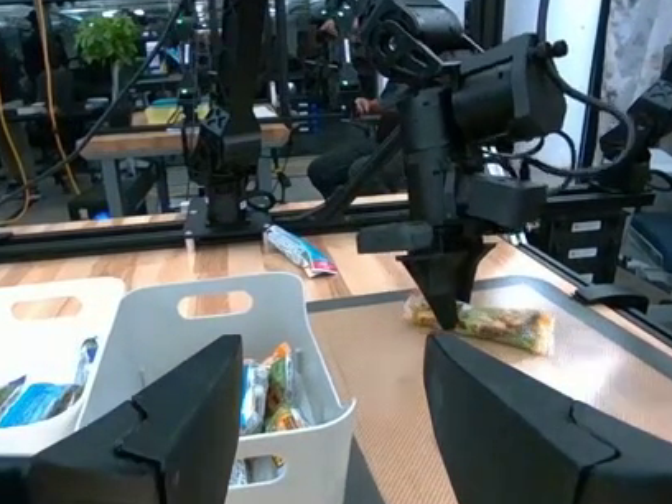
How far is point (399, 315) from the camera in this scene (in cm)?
52.9

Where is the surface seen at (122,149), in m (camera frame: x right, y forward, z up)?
(-0.733, 1.778, 0.353)

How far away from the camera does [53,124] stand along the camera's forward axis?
10.321ft

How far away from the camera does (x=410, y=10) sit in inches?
17.62

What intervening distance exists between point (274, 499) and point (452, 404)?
20.1 cm

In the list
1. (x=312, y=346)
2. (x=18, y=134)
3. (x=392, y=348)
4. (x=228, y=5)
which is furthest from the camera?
(x=18, y=134)

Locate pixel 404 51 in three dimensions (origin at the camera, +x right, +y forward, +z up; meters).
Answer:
(0.054, 0.445, 0.163)

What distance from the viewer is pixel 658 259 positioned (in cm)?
157.8

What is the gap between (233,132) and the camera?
0.674 m

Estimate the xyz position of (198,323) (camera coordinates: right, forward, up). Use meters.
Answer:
(-0.112, 0.422, -0.058)

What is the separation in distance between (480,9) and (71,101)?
317.7 centimetres

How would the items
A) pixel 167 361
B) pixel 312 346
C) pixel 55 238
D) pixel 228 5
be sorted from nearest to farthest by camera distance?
pixel 312 346 < pixel 167 361 < pixel 228 5 < pixel 55 238

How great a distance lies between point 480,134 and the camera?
43.1cm

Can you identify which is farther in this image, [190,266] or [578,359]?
[190,266]

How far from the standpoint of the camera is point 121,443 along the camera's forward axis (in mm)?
60

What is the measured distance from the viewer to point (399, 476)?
1.072 ft

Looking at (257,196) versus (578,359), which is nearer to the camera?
(578,359)

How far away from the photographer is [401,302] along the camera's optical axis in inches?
21.95

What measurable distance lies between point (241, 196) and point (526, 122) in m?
0.436

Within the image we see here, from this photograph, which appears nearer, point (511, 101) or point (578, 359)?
point (511, 101)

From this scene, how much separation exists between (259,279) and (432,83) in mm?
214

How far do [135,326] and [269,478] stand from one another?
0.180m

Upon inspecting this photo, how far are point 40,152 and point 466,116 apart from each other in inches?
148.15
